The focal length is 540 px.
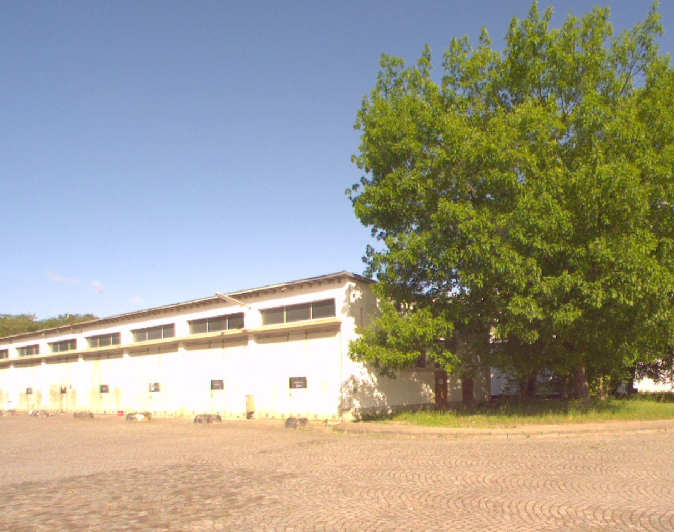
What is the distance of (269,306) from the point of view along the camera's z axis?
25026mm

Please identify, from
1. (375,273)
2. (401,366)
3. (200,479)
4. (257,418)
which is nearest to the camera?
(200,479)

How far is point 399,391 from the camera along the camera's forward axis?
22275 mm

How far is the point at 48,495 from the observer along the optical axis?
8781 mm

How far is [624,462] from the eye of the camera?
332 inches

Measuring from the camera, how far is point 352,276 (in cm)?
2146

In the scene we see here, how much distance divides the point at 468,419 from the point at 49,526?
42.8 feet

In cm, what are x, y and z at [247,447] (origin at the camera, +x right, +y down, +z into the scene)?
(-217, 445, 1393)

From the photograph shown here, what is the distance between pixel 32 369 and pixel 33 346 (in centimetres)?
156

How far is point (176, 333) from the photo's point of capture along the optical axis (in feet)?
100

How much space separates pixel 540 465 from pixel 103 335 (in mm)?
33093

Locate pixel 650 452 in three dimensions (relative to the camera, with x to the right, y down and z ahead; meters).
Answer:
(6.30, 3.61, 9.42)

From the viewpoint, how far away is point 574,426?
15.2 metres

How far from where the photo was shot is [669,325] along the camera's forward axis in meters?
14.5

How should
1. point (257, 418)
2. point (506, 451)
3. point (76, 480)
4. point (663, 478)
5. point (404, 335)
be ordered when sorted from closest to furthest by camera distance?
1. point (663, 478)
2. point (76, 480)
3. point (506, 451)
4. point (404, 335)
5. point (257, 418)

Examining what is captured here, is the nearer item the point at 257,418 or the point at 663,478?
the point at 663,478

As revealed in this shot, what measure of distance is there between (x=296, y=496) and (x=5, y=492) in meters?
4.62

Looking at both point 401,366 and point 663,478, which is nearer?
point 663,478

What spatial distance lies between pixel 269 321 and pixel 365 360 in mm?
6432

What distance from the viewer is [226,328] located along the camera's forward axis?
91.0ft

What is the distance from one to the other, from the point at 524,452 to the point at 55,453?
466 inches

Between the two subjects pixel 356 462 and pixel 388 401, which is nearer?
pixel 356 462

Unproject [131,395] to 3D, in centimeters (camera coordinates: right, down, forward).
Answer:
(-1105, 737, 3381)
